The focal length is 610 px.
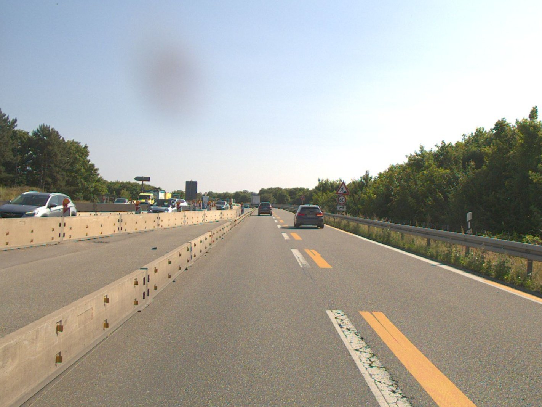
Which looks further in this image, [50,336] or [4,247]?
[4,247]

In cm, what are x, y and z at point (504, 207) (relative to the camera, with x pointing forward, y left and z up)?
(2547, -972, -16)

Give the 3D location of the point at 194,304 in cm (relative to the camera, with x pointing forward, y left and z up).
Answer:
(908, 113, -141)

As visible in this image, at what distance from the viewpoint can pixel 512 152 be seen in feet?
86.4

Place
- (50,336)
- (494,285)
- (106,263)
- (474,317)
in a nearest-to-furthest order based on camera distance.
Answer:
(50,336) → (474,317) → (494,285) → (106,263)

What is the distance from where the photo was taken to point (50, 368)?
16.6 ft

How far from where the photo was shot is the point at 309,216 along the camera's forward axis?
3770 centimetres

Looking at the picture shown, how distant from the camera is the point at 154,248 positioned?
19.4 meters

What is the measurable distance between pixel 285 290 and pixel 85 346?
16.3 feet

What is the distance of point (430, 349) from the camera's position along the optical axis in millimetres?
6616

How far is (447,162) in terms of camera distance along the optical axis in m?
38.0

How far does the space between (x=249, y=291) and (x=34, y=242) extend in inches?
441

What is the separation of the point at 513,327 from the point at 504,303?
75.7 inches

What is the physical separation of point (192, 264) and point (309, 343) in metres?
8.49

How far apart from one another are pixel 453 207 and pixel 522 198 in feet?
11.0

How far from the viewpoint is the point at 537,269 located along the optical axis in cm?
1327

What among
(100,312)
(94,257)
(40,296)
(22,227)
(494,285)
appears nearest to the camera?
(100,312)

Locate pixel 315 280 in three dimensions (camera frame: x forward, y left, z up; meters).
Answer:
(12.10, -0.88, -1.44)

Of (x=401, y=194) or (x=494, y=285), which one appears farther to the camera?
(x=401, y=194)

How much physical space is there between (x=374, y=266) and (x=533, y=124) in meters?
13.2

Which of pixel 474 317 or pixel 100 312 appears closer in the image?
pixel 100 312

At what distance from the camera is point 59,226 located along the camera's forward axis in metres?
21.0

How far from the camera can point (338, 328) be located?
7.35m
